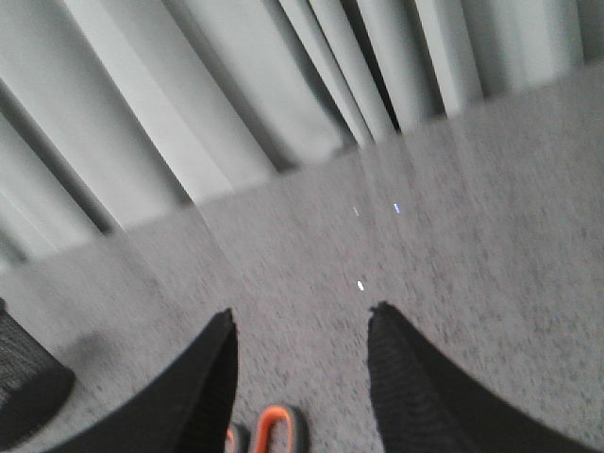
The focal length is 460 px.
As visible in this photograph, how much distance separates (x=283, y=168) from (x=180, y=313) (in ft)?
0.930

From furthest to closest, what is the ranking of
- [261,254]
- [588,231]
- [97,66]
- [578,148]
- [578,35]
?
[97,66]
[578,35]
[261,254]
[578,148]
[588,231]

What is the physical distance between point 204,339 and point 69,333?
1.527ft

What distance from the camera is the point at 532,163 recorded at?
1.333 feet

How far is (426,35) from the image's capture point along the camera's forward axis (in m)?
0.543

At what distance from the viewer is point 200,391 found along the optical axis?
7.7 cm

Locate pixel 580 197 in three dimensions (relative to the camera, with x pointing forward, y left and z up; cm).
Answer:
(34.8, -20.6, 1.4)

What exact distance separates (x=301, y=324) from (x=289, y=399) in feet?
0.212

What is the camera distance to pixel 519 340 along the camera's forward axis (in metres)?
0.272

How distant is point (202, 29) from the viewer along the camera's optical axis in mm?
565

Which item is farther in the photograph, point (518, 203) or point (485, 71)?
point (485, 71)

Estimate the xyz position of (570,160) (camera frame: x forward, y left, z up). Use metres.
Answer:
(0.389, -0.221, 0.047)

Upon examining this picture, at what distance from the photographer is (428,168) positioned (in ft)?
1.546

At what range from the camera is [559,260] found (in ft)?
1.013

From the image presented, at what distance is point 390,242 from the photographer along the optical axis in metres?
0.396

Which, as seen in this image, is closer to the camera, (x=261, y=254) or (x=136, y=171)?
(x=261, y=254)

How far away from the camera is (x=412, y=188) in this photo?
45.3 centimetres

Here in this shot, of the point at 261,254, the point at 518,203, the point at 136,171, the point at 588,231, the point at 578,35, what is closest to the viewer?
the point at 588,231

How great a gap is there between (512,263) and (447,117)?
27.4 centimetres

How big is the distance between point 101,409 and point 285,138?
396 millimetres

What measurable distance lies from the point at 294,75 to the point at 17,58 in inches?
12.86

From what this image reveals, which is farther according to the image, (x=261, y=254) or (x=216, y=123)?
(x=216, y=123)

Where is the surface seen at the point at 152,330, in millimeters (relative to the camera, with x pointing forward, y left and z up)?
(433, 143, -106)
